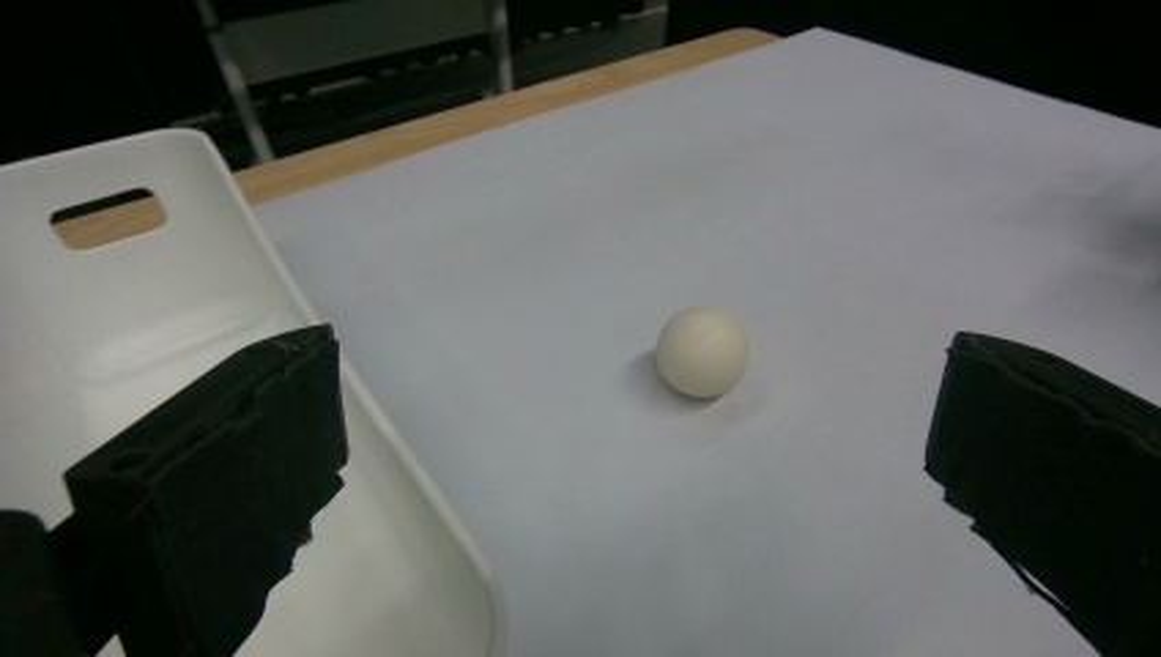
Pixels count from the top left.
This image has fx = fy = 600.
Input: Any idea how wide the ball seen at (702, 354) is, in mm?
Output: 41 millimetres or so.
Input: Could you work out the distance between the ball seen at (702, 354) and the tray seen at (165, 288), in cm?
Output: The distance is about 25.5 centimetres.
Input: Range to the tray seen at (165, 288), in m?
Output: About 0.284 metres from the camera.
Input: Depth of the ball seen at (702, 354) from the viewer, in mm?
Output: Looks like 248 millimetres.
